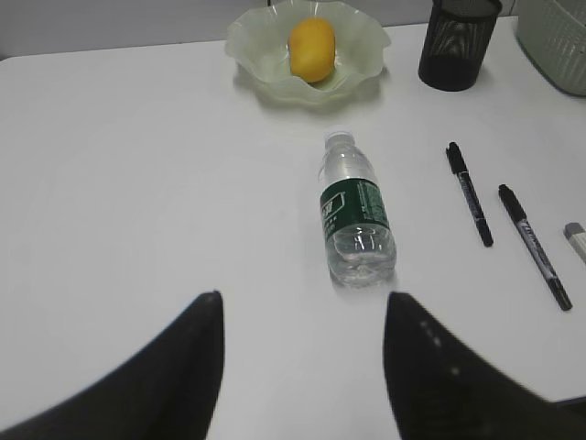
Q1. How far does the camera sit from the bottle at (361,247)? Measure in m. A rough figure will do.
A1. Approx. 0.37m

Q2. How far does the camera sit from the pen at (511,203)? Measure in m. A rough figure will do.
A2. Approx. 0.46m

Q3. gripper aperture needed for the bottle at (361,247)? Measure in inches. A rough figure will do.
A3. Approx. 2in

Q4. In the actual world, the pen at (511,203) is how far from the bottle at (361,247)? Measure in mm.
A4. Approx. 190mm

